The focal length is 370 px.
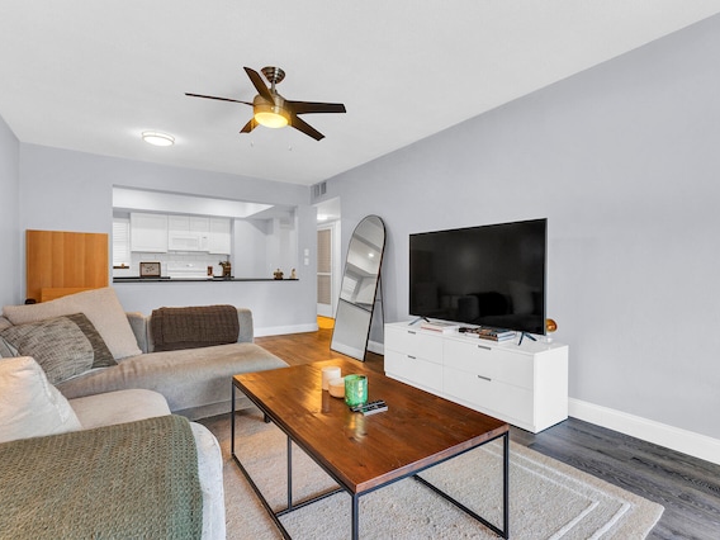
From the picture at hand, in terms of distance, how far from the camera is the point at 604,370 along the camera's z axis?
8.22 ft

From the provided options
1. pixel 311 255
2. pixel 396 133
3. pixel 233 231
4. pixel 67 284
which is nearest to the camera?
pixel 396 133

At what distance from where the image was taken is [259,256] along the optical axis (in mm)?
8434

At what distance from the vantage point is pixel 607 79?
249 centimetres

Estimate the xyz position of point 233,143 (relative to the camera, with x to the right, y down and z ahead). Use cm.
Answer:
(-141, -142, 425)

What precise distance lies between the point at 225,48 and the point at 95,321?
199cm

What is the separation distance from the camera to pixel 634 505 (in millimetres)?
1644

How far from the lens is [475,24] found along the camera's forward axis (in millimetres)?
2134

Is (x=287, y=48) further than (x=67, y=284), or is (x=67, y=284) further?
(x=67, y=284)

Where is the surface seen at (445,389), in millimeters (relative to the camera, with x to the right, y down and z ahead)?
(712, 987, 3039)

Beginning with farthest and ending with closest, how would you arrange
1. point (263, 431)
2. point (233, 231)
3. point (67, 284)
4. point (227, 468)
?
point (233, 231) → point (67, 284) → point (263, 431) → point (227, 468)

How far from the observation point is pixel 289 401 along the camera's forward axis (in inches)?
69.6

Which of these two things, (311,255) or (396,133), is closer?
(396,133)

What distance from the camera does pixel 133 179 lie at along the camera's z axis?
4.90m

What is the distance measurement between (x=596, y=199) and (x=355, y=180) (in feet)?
10.6

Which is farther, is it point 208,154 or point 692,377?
point 208,154

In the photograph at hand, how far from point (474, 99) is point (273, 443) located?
9.80 feet

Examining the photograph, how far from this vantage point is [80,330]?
2.33 meters

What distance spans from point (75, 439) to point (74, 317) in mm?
1709

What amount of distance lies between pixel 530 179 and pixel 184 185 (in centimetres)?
442

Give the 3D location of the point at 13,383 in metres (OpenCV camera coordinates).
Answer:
(-0.89, 0.29, 1.01)

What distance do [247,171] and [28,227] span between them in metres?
2.54

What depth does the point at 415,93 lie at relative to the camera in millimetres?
2967
